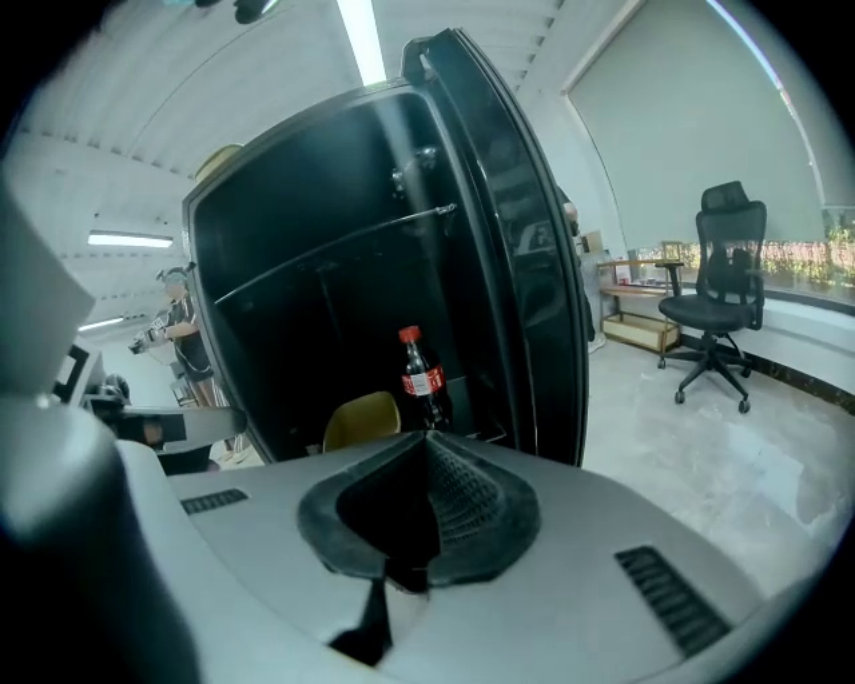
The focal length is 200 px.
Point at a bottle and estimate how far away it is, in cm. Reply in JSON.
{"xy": [422, 376], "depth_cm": 27.3}
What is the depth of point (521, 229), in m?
0.134
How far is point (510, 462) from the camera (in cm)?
7.0
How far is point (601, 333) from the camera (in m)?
1.399
